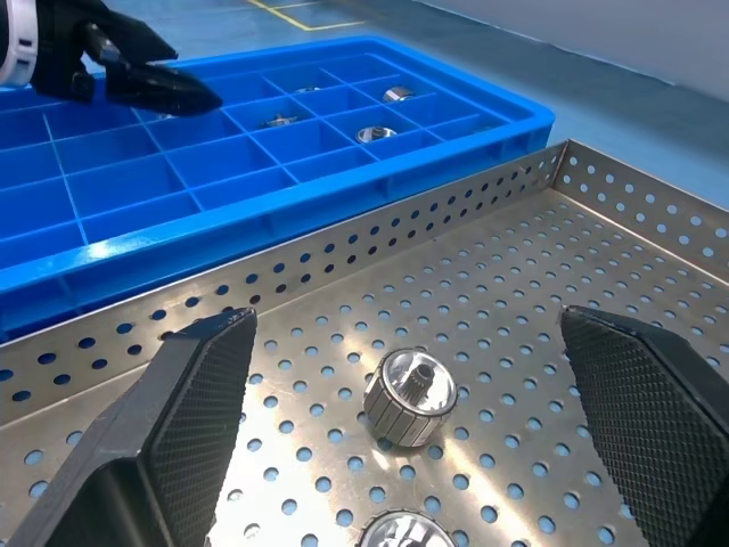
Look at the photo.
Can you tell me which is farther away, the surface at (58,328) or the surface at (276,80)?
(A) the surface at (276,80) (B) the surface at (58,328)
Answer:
A
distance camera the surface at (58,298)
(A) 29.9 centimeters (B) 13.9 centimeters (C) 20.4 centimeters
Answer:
C
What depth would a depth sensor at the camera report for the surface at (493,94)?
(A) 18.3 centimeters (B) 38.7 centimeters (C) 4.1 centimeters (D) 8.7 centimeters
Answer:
B
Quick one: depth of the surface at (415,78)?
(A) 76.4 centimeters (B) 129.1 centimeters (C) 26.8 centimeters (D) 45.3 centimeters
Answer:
D
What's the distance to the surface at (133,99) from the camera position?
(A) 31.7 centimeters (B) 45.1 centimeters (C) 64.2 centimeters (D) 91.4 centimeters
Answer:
A
